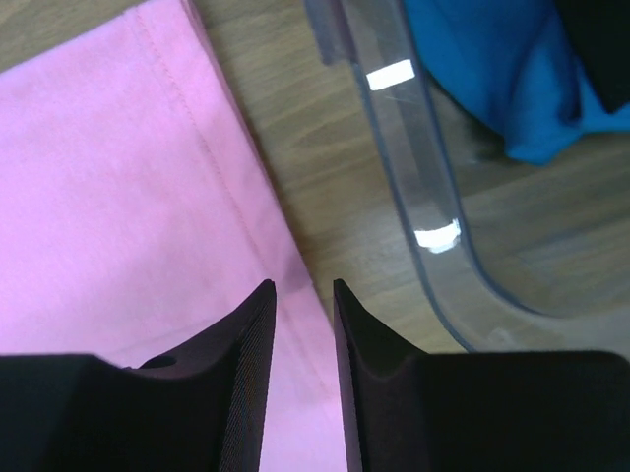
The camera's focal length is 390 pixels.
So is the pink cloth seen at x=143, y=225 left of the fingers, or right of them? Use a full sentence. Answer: From the hand's current position, the pink cloth seen at x=143, y=225 is to the left.
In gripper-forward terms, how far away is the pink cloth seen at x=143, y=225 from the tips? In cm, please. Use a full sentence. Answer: Ignoring sideways offset, the pink cloth seen at x=143, y=225 is ahead of the fingertips along the gripper's pointing direction by 3.5 cm.
